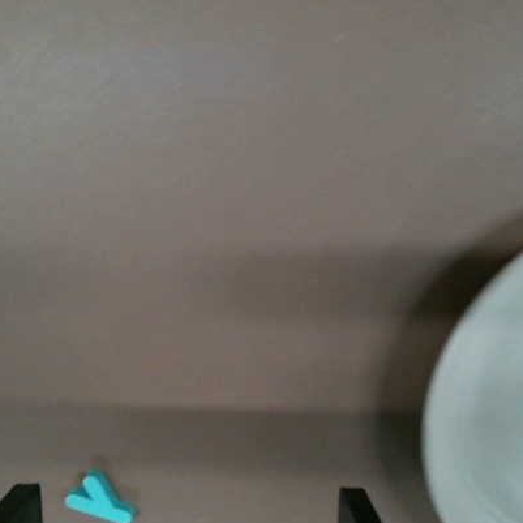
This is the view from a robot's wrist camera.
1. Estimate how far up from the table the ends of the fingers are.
The drop is 84 mm.
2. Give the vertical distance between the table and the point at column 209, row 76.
Its height is 0 mm.
